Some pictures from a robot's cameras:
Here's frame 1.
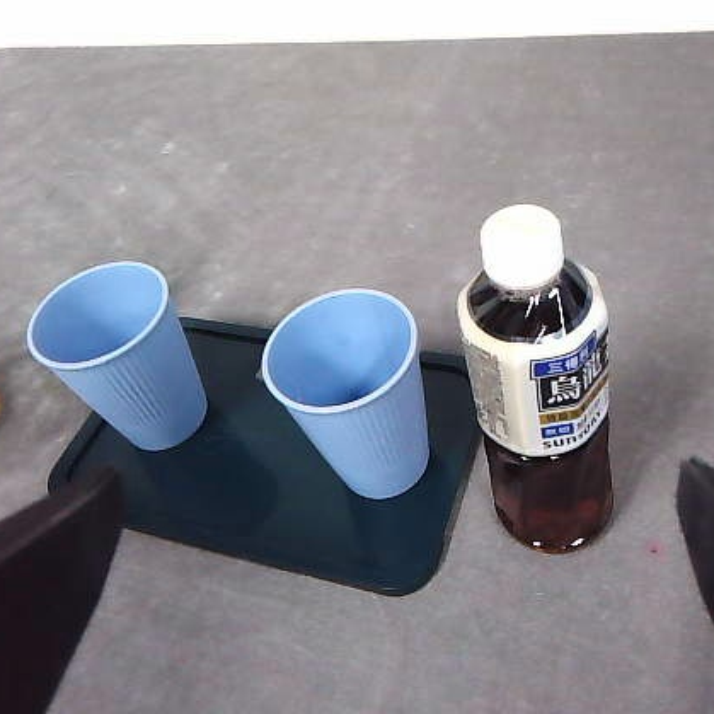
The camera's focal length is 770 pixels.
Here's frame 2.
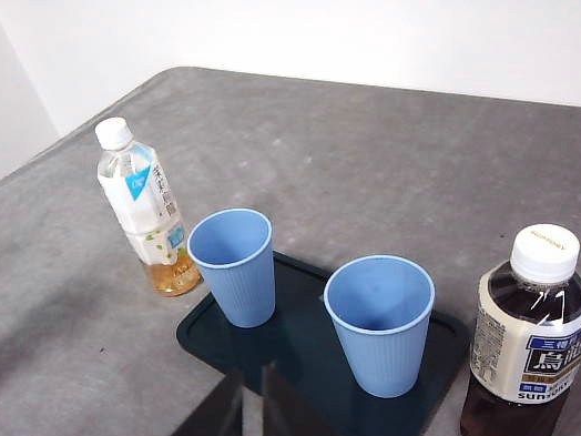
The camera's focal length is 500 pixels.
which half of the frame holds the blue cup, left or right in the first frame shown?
Left
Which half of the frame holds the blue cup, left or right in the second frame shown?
Right
